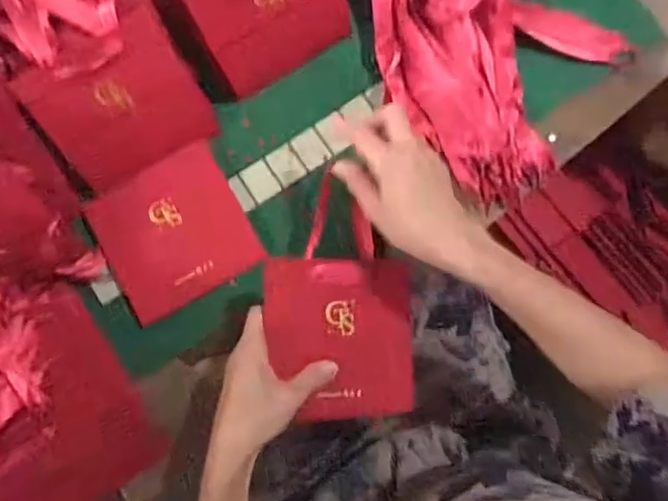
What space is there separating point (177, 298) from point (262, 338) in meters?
0.134

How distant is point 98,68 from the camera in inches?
20.21

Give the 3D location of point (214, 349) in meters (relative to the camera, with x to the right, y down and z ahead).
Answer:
(-0.118, 0.097, 0.562)

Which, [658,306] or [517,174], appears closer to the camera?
[517,174]

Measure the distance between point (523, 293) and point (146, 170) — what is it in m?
0.365

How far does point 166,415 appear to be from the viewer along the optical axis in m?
0.559

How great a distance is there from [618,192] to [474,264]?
45.9 cm

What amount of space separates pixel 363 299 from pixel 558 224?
0.432 meters

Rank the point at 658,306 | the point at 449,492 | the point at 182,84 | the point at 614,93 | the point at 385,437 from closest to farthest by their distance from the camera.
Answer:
the point at 449,492
the point at 182,84
the point at 385,437
the point at 614,93
the point at 658,306

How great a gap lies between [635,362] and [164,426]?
0.422 m

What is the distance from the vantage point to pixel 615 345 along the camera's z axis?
1.482 ft

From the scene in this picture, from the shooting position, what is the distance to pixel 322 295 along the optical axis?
1.654 ft

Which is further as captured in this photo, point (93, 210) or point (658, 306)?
point (658, 306)

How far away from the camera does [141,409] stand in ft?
1.837

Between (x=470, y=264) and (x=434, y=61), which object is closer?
(x=470, y=264)

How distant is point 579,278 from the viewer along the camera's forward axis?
0.821 metres

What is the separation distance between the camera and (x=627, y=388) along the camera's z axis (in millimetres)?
445

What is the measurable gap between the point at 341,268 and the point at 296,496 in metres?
0.259

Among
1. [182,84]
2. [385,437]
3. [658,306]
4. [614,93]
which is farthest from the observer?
[658,306]

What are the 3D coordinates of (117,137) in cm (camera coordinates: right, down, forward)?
(-20.5, -10.7, 53.6)

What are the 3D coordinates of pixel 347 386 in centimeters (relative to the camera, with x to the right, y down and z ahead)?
(1.1, 11.9, 49.9)

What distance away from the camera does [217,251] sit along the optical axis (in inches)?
22.32

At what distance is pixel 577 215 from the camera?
0.825 meters
